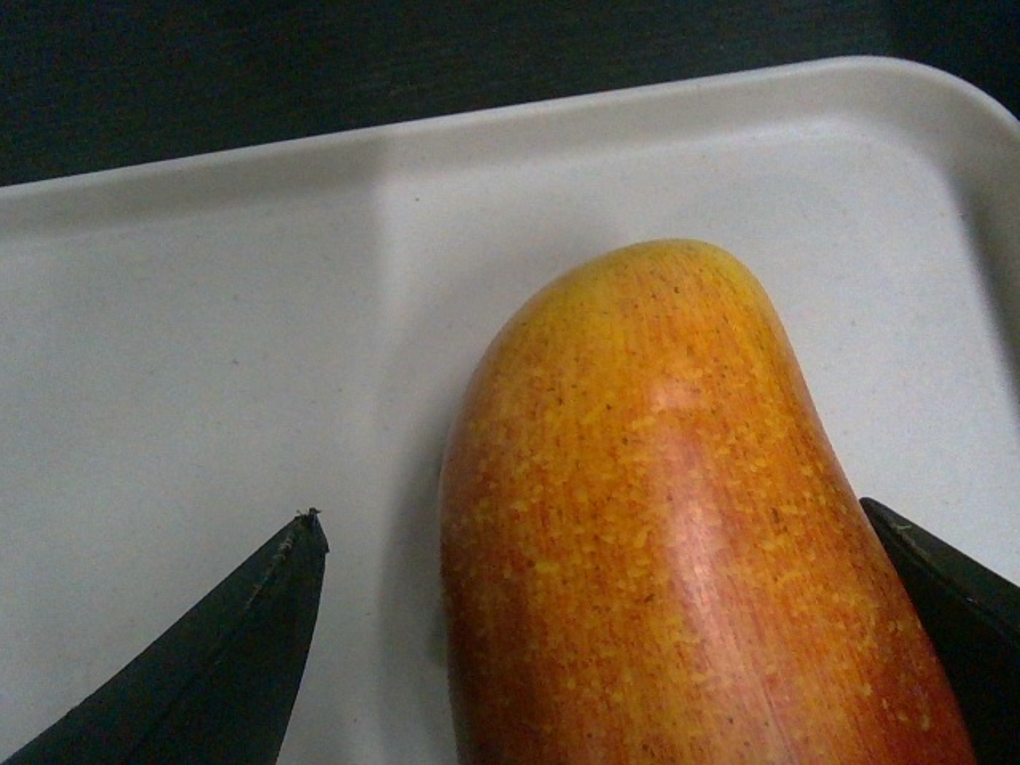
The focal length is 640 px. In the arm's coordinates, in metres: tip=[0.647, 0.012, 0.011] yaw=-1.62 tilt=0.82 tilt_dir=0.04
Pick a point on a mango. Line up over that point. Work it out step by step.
Mango: at (670, 528)
Where the gripper would land: (582, 540)
Gap right in the picture ≈ 0.010 m
Gap up in the picture ≈ -0.002 m
Picture right, in the arm's axes = (cos(yaw), sin(yaw)) = (cos(-1.62), sin(-1.62)) = (-0.049, -0.999)
Picture up, in the arm's axes = (-sin(yaw), cos(yaw)) = (0.999, -0.049)
Move = gap right × picture right + gap up × picture up = 0.010 × (-0.049, -0.999) + (-0.002) × (0.999, -0.049) = (-0.002, -0.010) m
Target = tip + move = (0.647, 0.012) + (-0.002, -0.010) = (0.645, 0.002) m
Distance to move = √((-0.002)² + (-0.010)²) = 0.010 m
Lined up already (within 0.02 m)? 0.010 < 0.02, so yes
